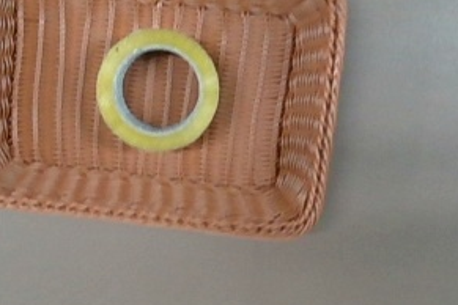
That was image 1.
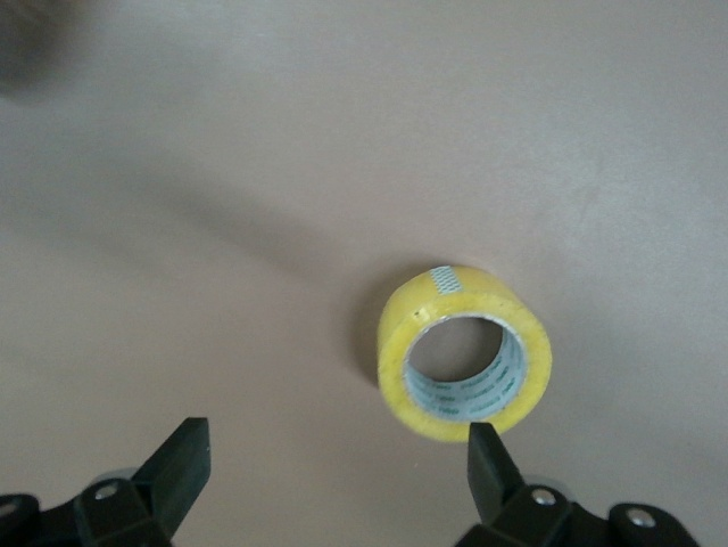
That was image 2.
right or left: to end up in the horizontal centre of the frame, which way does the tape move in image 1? right
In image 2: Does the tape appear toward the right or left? right
